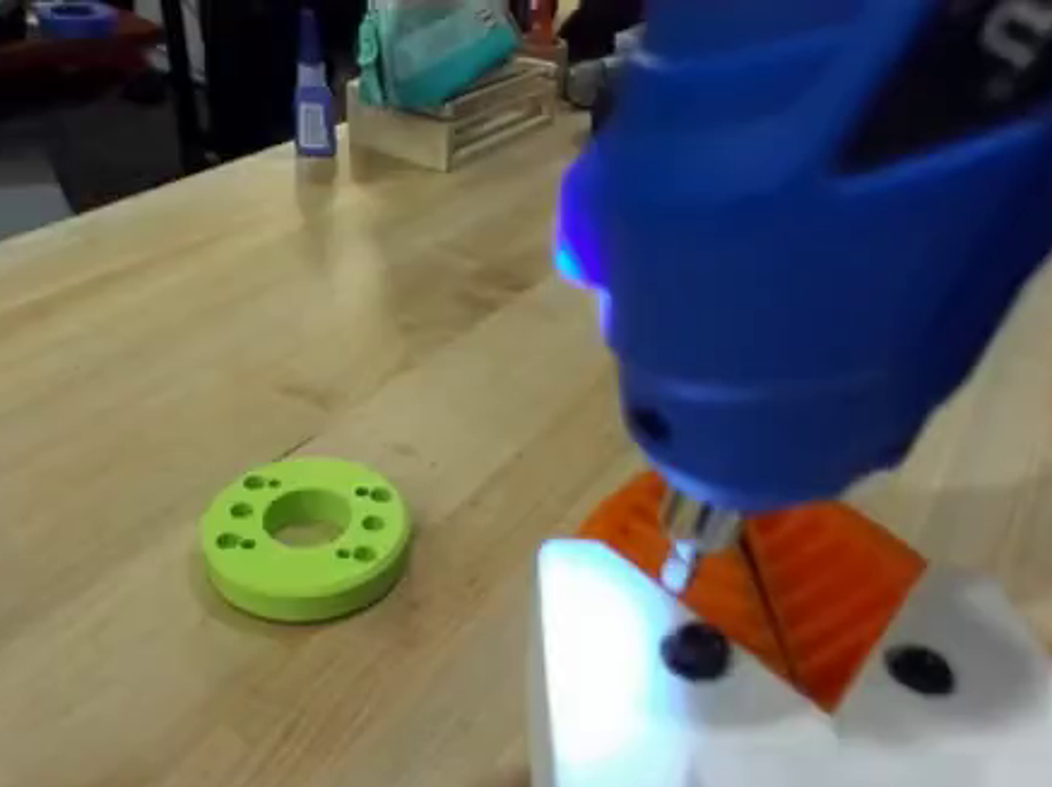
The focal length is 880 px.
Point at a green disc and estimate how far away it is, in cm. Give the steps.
Pixel: (306, 525)
Endpoints: (208, 564), (407, 514)
Span in pixels = √((407 − 208)² + (564 − 514)²) = 205 px
Physical span ≈ 8.6 cm
Distance = focal length × physical span ÷ span in pixels = 880 × 8.6 ÷ 205 = 36.9 cm
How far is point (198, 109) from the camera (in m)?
2.68
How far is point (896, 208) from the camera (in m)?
0.09
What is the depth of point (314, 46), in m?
0.76
